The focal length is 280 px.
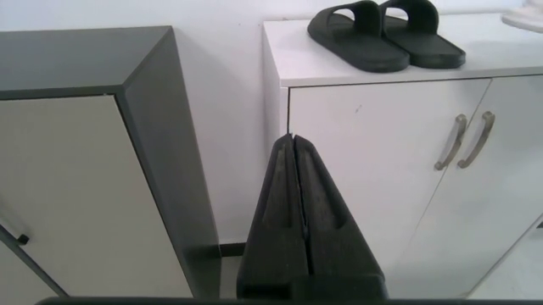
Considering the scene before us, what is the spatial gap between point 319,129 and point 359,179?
0.543 ft

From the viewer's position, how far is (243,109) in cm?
84.2

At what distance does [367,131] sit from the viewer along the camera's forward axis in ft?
1.676

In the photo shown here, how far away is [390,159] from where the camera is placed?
0.556m

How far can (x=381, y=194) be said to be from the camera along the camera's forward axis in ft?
1.988

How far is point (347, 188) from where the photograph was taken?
1.974 feet

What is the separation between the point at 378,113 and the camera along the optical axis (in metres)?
0.486

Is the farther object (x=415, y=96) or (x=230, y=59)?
(x=230, y=59)

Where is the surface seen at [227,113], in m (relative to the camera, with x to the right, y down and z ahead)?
(-0.132, -0.131, 0.850)

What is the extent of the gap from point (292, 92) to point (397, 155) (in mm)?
255

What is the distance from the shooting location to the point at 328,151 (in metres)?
0.536

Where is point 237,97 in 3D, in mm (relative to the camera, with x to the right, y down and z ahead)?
(-100, -176, 817)

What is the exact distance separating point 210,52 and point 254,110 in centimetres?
20.9

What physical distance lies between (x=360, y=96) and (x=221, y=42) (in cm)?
42.2

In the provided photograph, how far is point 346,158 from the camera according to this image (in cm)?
55.0

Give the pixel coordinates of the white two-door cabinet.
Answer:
(372, 169)

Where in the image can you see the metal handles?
[459, 141]
